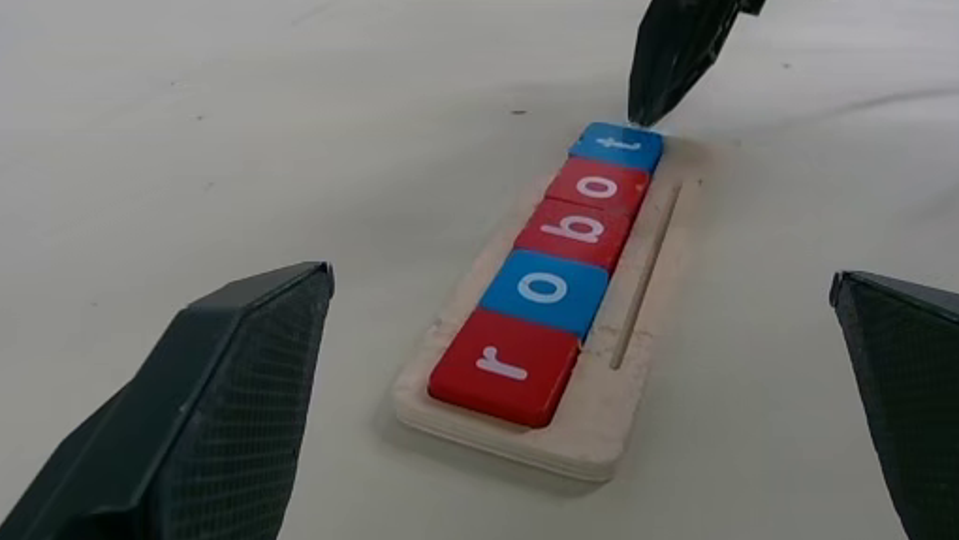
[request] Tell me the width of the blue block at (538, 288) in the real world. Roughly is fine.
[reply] 3 cm.
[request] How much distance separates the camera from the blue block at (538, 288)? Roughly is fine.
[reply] 22 cm.
